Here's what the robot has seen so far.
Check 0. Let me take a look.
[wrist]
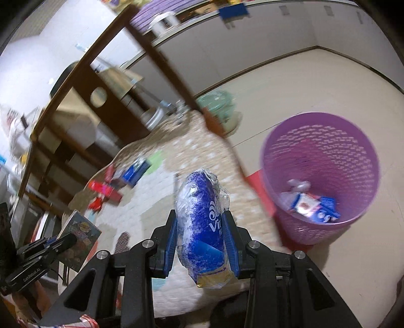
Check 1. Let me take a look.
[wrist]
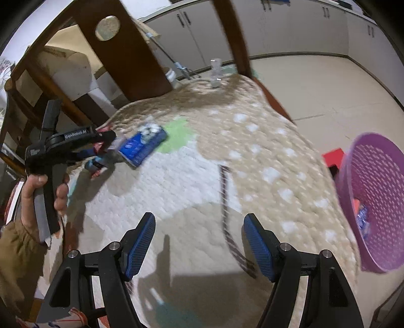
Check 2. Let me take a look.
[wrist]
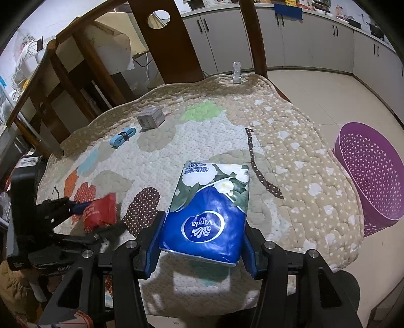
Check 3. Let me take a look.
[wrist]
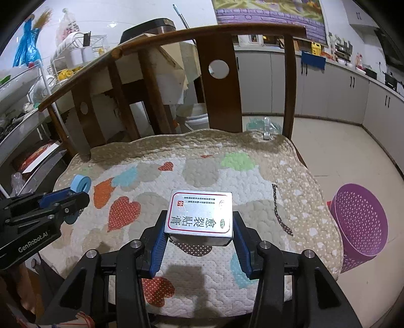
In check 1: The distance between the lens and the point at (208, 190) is 164 millimetres.
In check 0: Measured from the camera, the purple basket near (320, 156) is 268 millimetres away.
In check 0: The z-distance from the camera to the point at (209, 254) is 88 millimetres.
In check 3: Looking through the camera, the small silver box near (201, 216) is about 98 millimetres away.
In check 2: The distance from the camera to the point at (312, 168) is 146 millimetres.
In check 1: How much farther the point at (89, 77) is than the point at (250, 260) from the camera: 126 millimetres.
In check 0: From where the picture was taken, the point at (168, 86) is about 1350 millimetres away.
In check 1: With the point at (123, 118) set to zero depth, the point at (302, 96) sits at 435 millimetres.
